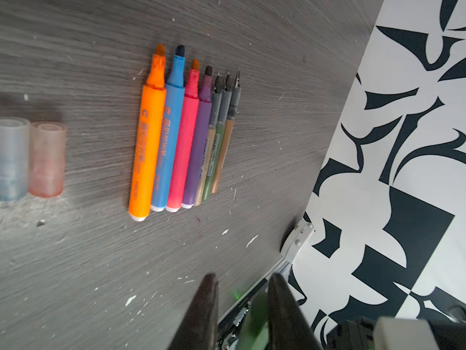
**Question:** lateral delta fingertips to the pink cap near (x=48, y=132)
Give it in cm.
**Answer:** Roughly 9.5 centimetres left.

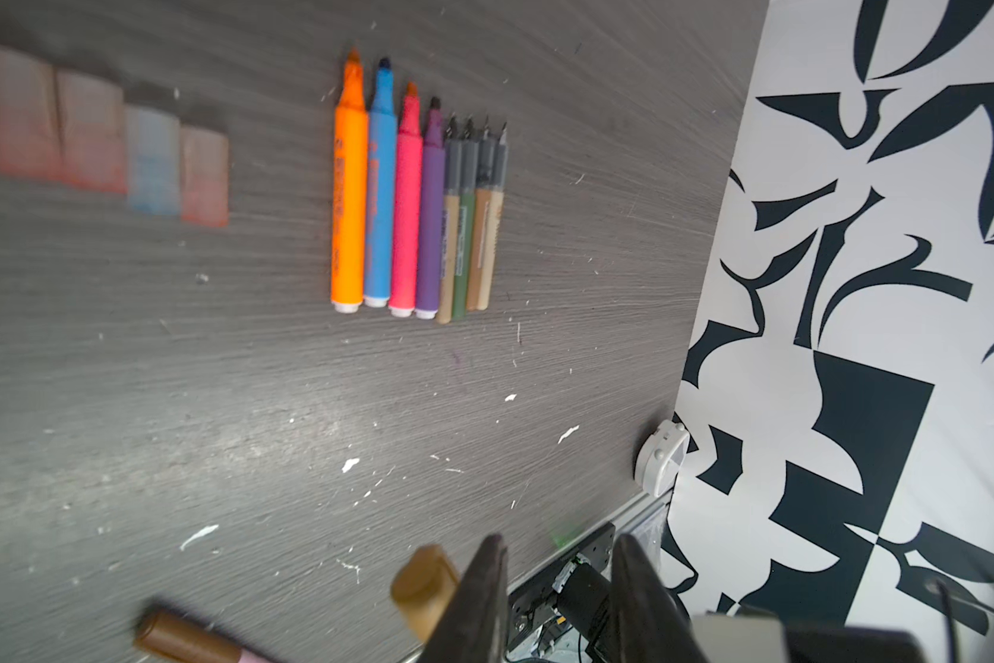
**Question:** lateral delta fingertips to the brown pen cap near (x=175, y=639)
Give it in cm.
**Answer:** Roughly 19.2 centimetres left.

